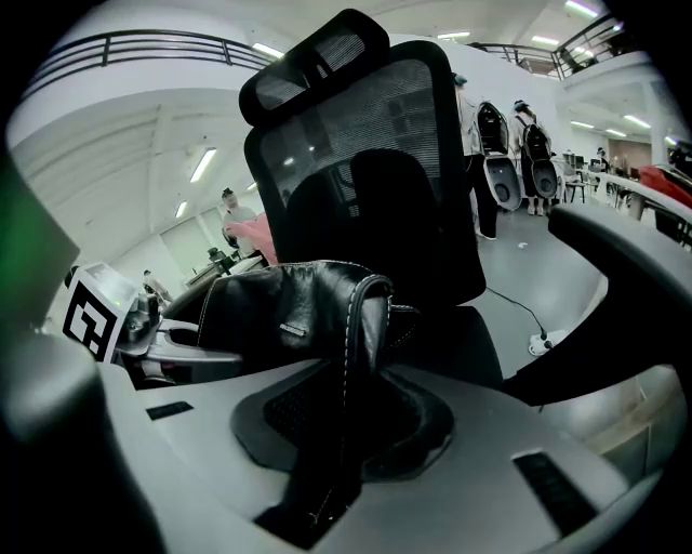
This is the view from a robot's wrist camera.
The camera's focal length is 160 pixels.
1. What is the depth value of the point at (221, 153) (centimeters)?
It's roughly 217.8 centimeters from the lens.
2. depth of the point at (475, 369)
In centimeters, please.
Estimated at 19.6 centimeters.
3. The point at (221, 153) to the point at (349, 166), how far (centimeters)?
Estimated: 373.0 centimeters.
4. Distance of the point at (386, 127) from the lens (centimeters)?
Approximately 22.2 centimeters.
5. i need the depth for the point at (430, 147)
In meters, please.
0.208 meters.
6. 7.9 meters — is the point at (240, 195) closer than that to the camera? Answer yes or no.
Yes.
